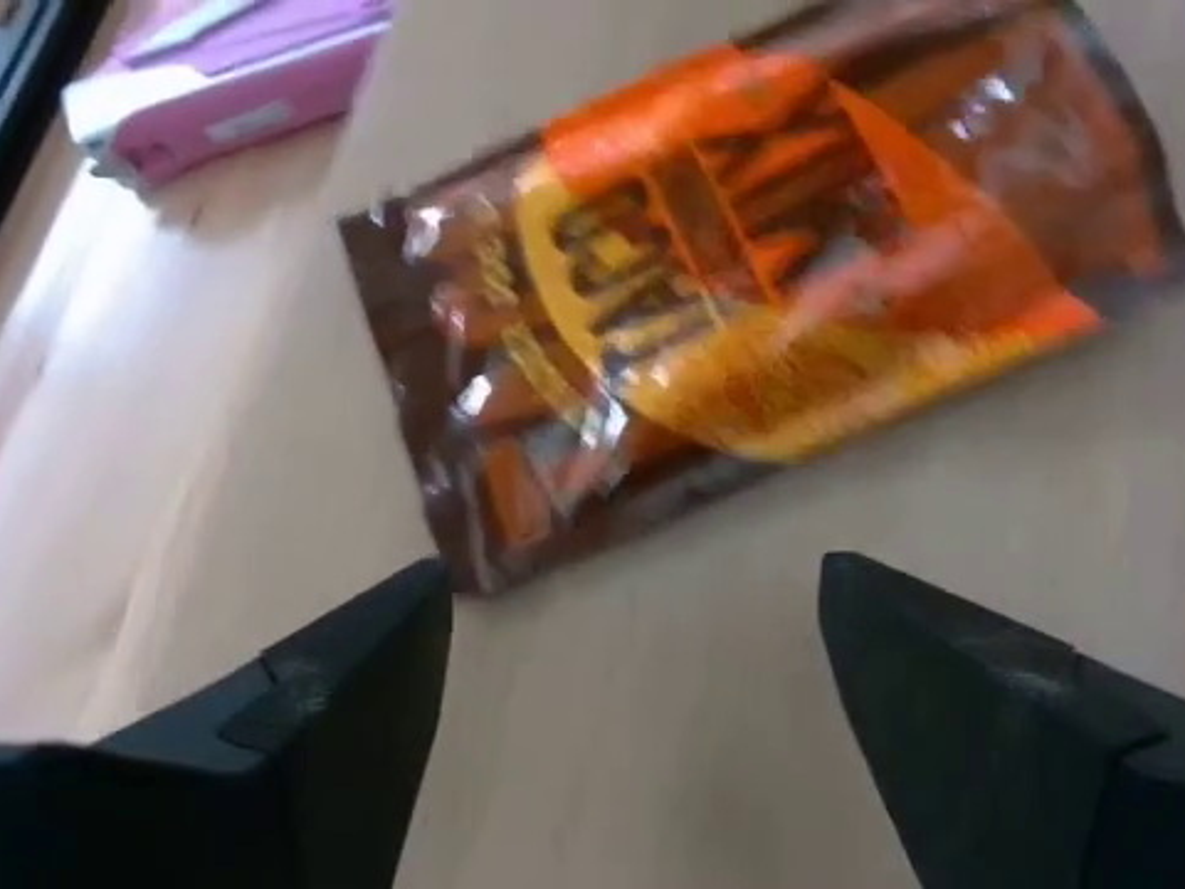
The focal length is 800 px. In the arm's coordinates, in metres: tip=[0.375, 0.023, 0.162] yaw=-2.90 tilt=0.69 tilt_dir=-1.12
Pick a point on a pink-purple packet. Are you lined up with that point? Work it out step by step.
Pink-purple packet: pixel (230, 72)
Spot straight below the gripper: (642, 611)
Offset right in the picture ~ -0.167 m
Offset up in the picture ~ 0.236 m
Picture right, in the arm's axes = (cos(yaw), sin(yaw)) = (cos(-2.90), sin(-2.90)) = (-0.971, -0.239)
Picture up, in the arm's axes = (-sin(yaw), cos(yaw)) = (0.239, -0.971)
Move = offset right * picture right + offset up * picture up = -0.167 * (-0.971, -0.239) + 0.236 * (0.239, -0.971) = (0.219, -0.189) m
Target = tip + move = (0.375, 0.023) + (0.219, -0.189) = (0.594, -0.166) m
Length of the move = sqrt(0.219**2 + (-0.189)**2) = 0.289 m
Lined up (within 0.02 m)? 0.289 >= 0.02, so no
